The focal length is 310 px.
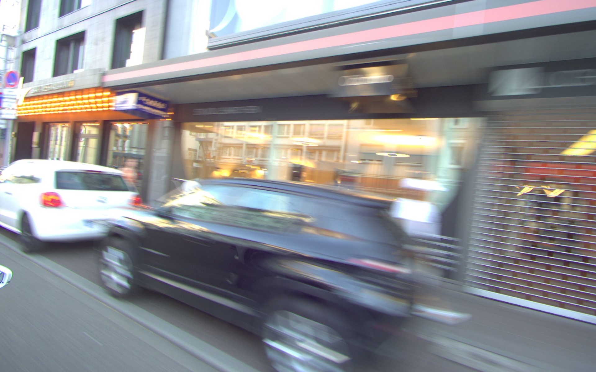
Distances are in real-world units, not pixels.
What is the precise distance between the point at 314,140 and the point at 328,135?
121 centimetres

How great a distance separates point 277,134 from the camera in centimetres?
768

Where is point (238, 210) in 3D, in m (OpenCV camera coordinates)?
(-0.54, 0.14, 2.75)

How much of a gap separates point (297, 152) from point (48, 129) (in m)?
12.3

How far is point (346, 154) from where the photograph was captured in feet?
41.2

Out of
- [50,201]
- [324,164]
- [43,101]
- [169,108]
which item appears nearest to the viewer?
[50,201]

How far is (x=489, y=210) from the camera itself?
515 centimetres

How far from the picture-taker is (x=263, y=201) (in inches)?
114

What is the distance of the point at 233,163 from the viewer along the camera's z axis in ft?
39.4

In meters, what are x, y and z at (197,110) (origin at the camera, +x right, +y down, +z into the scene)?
(-2.97, -2.36, 8.93)

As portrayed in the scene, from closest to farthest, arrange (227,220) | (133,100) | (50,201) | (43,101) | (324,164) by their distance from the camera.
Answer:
(227,220), (50,201), (133,100), (43,101), (324,164)

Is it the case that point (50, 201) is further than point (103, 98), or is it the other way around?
point (103, 98)

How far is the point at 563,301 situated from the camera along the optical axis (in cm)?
539

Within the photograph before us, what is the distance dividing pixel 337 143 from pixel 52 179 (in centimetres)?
767

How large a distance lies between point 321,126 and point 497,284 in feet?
16.6

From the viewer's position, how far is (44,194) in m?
4.66

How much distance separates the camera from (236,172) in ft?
40.3

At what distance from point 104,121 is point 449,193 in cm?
1232

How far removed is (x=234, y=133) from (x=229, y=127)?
1.07 meters

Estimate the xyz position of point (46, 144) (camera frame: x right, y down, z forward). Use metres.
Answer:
(-12.35, -2.35, 14.97)

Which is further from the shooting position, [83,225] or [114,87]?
[114,87]

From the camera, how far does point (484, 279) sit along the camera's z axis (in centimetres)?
615

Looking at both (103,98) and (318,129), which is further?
(103,98)
